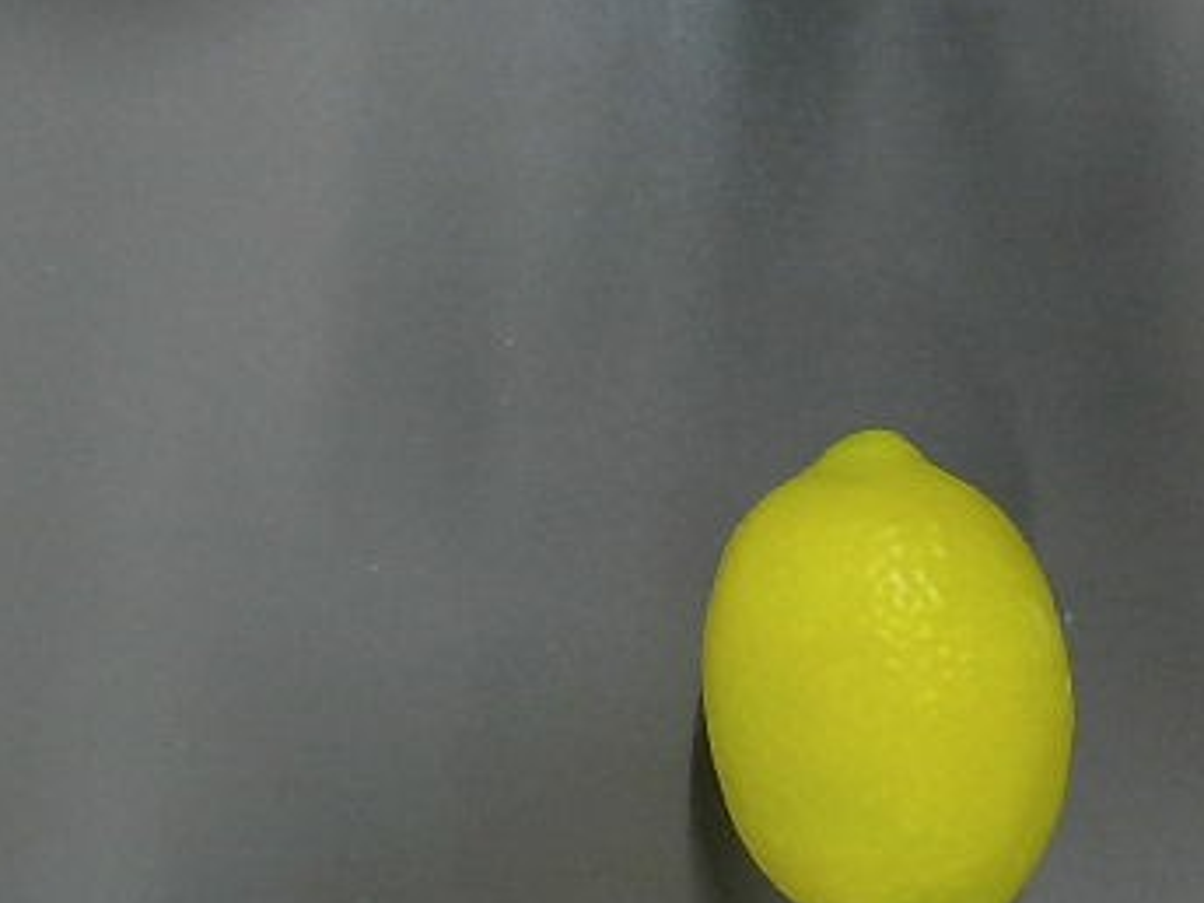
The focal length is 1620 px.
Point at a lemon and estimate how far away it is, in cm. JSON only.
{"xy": [883, 649], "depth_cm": 26.5}
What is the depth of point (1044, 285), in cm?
33.4
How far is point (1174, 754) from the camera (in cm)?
31.8
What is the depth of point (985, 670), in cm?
26.5
